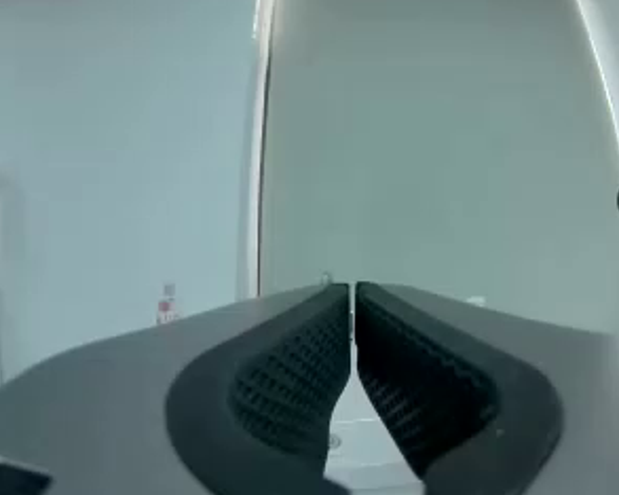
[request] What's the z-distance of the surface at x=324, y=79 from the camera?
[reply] The surface at x=324, y=79 sits about 44.7 in away.
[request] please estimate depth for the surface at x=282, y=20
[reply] It's roughly 45.0 in from the lens.
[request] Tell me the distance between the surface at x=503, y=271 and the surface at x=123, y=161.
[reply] The distance is about 57.0 in.
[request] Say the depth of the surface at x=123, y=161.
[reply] The depth is 42.4 in.
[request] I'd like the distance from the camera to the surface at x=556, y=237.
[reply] Depth: 42.0 in.
